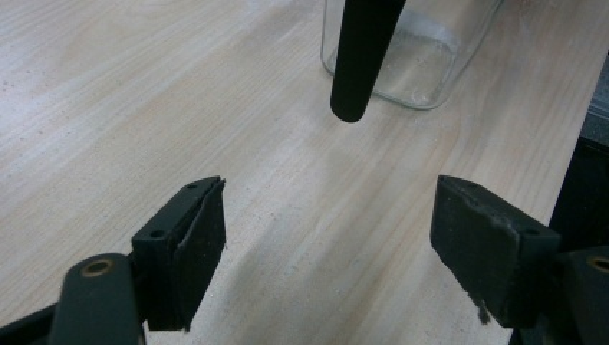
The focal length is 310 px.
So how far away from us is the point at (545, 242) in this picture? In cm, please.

6.3 cm

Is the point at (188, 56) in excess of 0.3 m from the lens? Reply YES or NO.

NO

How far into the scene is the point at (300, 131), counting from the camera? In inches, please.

6.2 in

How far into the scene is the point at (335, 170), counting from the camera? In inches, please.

5.8 in

